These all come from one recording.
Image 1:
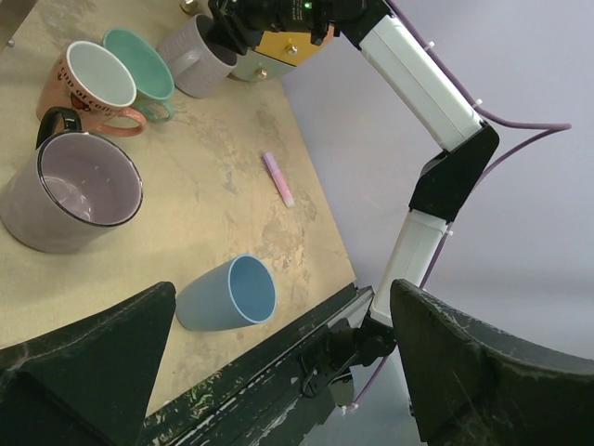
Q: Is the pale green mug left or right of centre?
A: left
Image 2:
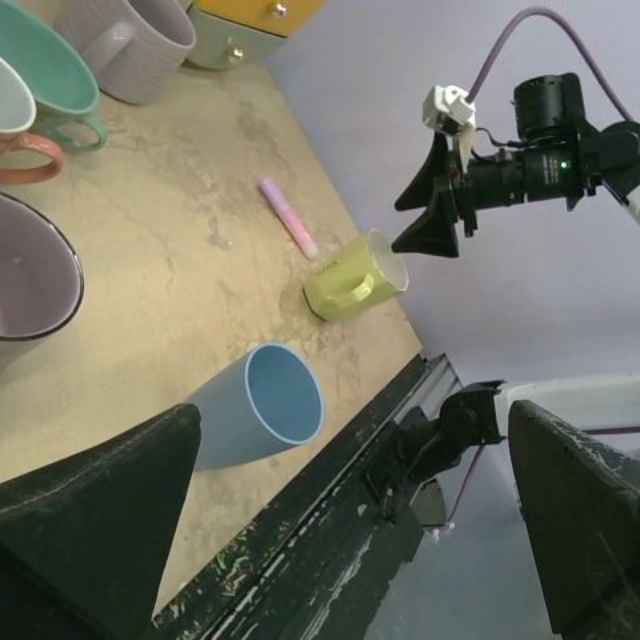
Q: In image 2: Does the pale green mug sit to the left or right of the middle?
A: left
